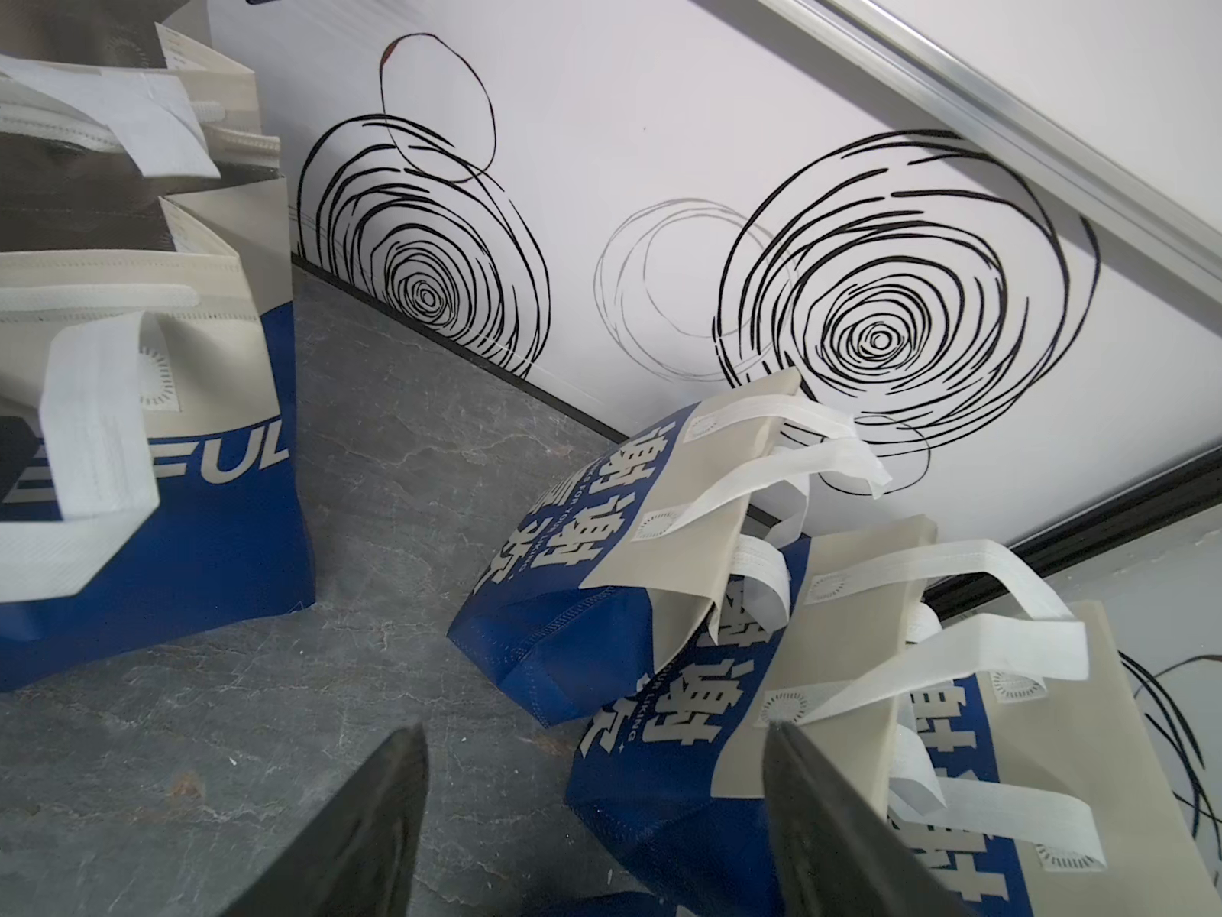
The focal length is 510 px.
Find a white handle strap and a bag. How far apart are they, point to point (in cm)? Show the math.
White handle strap: pixel (843, 456), depth ~ 29.7 cm
Bag: pixel (604, 581), depth ~ 26.6 cm
Difference in the image plane ~ 15.2 cm
Depth difference = 29.7 - 26.6 = 3.1 cm
Total distance = sqrt(difference in the image plane**2 + depth difference**2) = sqrt(15.2**2 + 3.1**2) = 15.5 cm
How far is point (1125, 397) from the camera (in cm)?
47.5
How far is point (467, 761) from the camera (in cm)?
38.9
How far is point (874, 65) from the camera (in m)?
0.340
